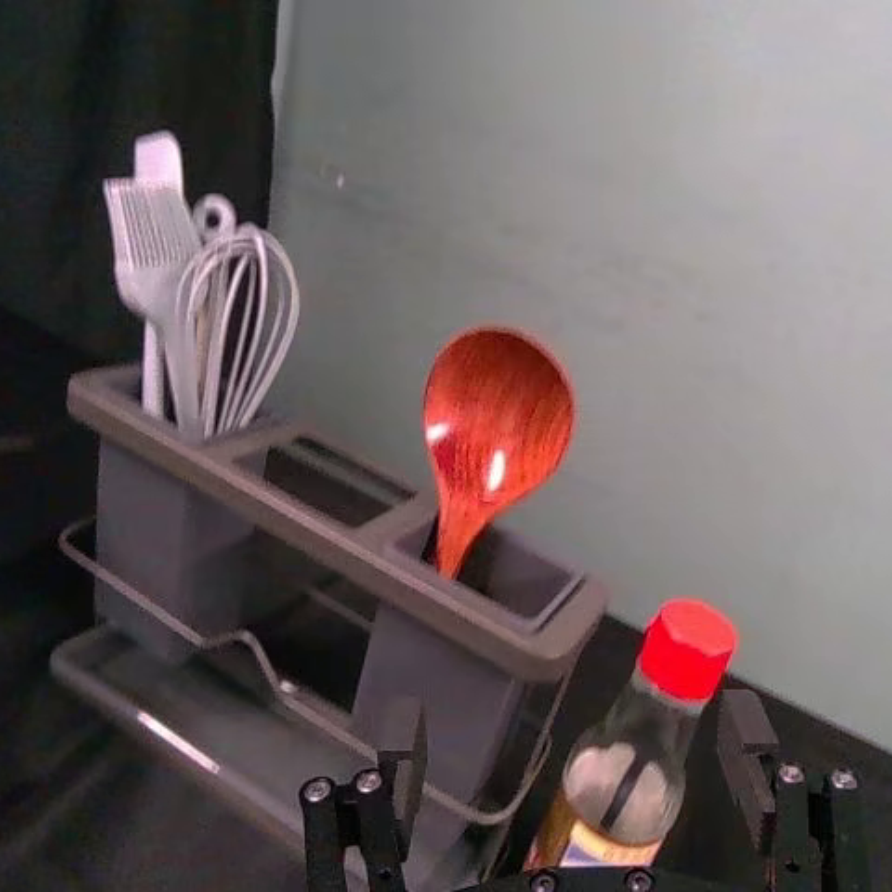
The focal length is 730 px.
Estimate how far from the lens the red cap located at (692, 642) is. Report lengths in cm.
25.8 cm.
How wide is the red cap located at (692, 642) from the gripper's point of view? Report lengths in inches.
1.2 in.
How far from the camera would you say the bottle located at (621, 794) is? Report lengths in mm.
278 mm.
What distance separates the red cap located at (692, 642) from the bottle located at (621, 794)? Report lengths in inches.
2.8 in.
